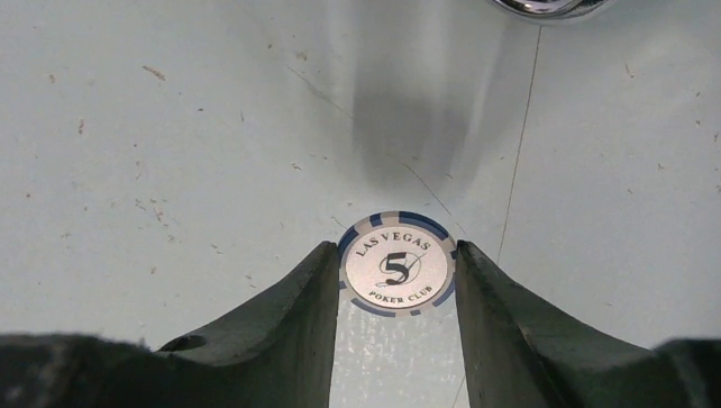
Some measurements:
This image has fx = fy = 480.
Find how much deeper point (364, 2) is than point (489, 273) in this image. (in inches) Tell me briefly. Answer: The depth gap between point (489, 273) and the farther point (364, 2) is 1 in.
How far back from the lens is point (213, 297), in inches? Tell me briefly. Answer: Seen from the camera, point (213, 297) lies at a depth of 8 in.
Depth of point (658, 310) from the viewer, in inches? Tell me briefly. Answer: The camera sees point (658, 310) at a depth of 7 in.
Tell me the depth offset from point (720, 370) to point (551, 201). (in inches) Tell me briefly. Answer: From the camera, point (551, 201) is more distant than point (720, 370) by 5 in.
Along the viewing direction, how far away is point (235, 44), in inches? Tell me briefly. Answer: Point (235, 44) is at a depth of 6 in.
